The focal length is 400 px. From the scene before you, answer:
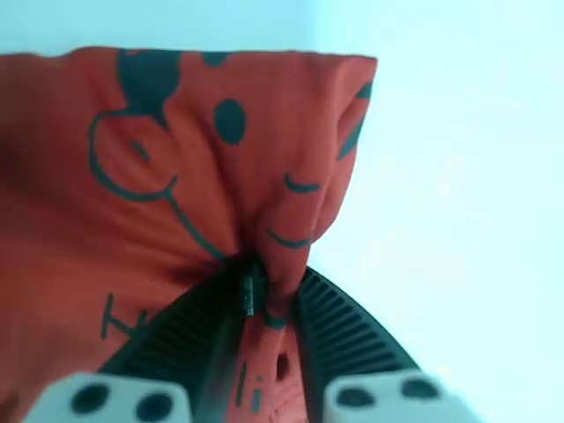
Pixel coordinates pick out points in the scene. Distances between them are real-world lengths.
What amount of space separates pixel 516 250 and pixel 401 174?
0.060 metres

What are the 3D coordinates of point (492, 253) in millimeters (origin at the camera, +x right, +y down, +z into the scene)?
(85, 19, 159)

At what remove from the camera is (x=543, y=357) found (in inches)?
7.17

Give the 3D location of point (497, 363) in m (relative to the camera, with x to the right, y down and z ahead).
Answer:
(0.100, 0.072, 0.182)

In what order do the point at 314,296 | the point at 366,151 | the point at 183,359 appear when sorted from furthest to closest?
the point at 366,151, the point at 314,296, the point at 183,359

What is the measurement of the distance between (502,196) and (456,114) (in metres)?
0.038

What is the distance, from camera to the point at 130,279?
14.1 cm

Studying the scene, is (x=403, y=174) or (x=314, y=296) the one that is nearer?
(x=314, y=296)

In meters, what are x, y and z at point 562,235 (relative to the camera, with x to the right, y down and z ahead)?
(0.112, 0.012, 0.158)

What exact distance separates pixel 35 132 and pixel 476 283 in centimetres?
16.8

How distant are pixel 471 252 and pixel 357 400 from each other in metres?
0.105

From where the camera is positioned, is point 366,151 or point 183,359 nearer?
point 183,359

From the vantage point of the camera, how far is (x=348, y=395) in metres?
0.076

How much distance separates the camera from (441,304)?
168 millimetres

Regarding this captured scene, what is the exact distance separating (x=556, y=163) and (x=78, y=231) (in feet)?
0.553

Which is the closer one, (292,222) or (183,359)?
(183,359)

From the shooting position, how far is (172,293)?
0.473 ft

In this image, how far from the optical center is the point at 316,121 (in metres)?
0.112

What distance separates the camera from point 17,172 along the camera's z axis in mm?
124

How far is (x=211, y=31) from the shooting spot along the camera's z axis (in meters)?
0.125

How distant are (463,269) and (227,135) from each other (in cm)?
11.0

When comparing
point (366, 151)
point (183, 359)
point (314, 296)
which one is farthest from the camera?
point (366, 151)

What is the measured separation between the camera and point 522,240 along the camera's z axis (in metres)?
0.158
